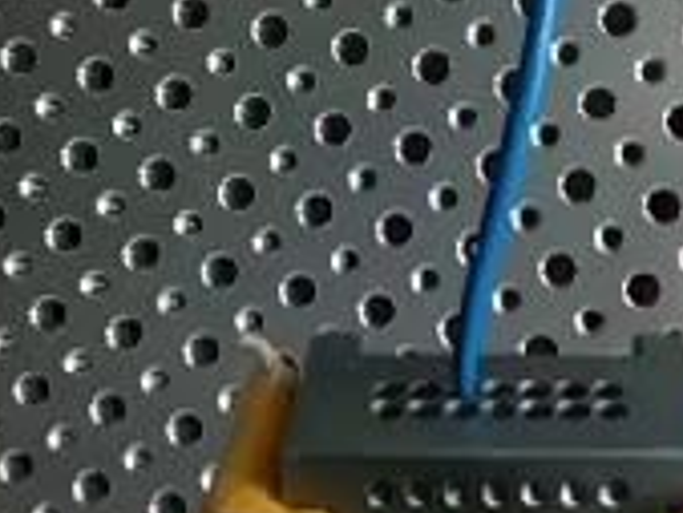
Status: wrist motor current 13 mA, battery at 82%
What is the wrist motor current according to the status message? 13 mA
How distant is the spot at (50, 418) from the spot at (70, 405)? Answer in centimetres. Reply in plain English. From the spot at (70, 405) to the spot at (50, 418) it is 0.6 cm.
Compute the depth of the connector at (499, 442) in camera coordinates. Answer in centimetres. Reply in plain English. The estimated depth of the connector at (499, 442) from the camera is 11.8 cm.
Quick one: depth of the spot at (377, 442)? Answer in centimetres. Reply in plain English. The camera is separated from the spot at (377, 442) by 12.0 cm.
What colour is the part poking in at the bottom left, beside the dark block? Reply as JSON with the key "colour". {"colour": "yellow-orange"}
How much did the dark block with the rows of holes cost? Can't tell from the photo
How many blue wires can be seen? There is one blue wire.
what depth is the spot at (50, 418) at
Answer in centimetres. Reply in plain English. The estimated depth of the spot at (50, 418) from the camera is 31.4 cm.
